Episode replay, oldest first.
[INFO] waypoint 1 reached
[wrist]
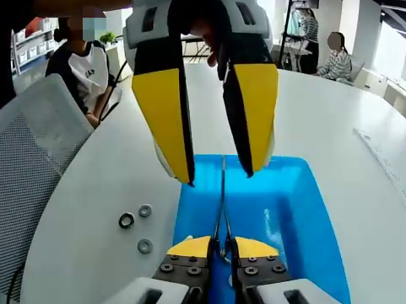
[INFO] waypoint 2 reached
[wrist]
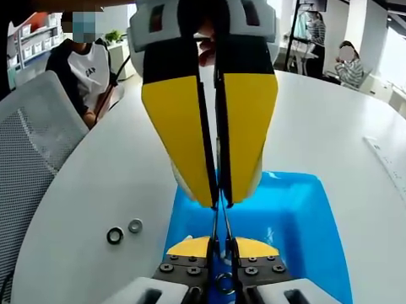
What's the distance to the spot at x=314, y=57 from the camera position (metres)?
1.651 m
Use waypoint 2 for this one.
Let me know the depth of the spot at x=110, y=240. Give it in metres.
0.144 m
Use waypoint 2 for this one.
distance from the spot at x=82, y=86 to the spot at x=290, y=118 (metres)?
0.759 m
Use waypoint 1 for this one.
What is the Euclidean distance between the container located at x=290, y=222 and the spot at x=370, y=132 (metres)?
0.374 m
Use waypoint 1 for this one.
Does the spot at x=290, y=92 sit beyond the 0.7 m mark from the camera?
No
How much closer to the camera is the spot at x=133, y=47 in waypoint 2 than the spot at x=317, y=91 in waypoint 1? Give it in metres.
0.410 m
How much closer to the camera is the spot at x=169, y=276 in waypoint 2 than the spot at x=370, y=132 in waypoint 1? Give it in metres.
0.235 m
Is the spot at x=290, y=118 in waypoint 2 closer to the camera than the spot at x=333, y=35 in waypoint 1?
Yes
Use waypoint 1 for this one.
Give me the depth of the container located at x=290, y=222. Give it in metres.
0.159 m
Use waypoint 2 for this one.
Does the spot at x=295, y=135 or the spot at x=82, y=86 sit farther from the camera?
The spot at x=82, y=86
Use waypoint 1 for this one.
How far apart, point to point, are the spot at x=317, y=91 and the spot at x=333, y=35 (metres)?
1.844 m
